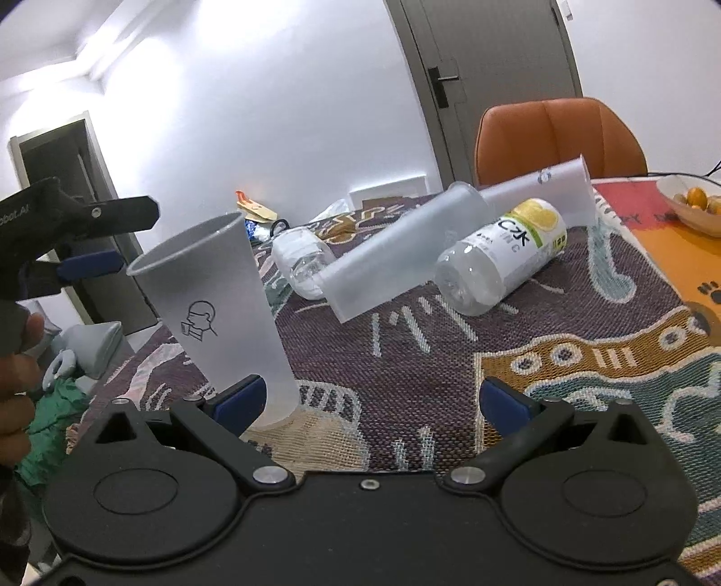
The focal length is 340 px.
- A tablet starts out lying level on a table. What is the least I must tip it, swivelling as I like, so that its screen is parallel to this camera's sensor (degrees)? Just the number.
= 64
